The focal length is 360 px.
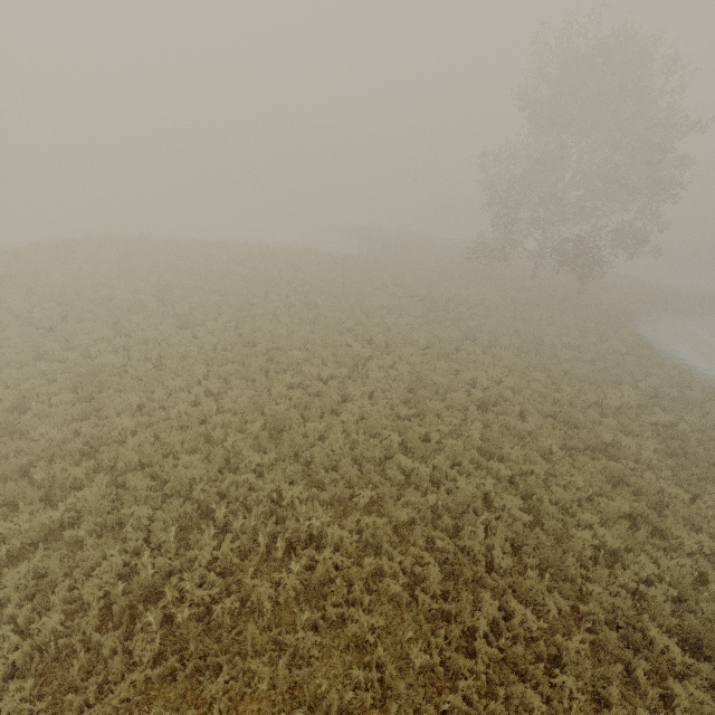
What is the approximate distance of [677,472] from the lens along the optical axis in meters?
11.5

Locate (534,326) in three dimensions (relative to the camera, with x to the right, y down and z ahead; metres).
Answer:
(10.79, -1.87, 21.78)

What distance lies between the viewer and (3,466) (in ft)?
25.6

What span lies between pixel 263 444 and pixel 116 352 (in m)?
7.39

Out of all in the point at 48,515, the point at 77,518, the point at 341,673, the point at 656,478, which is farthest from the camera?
the point at 656,478

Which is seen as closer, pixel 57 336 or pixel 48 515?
pixel 48 515

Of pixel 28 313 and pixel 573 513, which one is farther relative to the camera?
pixel 28 313

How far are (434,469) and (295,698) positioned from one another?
20.1 ft

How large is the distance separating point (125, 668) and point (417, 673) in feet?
15.1

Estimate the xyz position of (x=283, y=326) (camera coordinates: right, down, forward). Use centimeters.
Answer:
(-353, -146, 1700)

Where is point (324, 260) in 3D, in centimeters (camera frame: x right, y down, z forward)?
(-259, -759, 2808)

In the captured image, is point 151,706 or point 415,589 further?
point 415,589

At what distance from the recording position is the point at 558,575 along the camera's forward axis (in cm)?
772

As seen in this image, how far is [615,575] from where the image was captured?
7984 mm

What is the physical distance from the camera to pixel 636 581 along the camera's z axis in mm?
8125

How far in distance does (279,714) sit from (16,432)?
9347 millimetres

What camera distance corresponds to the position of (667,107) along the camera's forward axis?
78.9ft

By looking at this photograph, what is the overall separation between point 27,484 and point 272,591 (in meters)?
6.00

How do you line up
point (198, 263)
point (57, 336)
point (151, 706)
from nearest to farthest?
point (151, 706)
point (57, 336)
point (198, 263)

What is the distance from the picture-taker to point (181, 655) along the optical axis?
573cm

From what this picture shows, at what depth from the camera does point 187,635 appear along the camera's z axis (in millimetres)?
5699
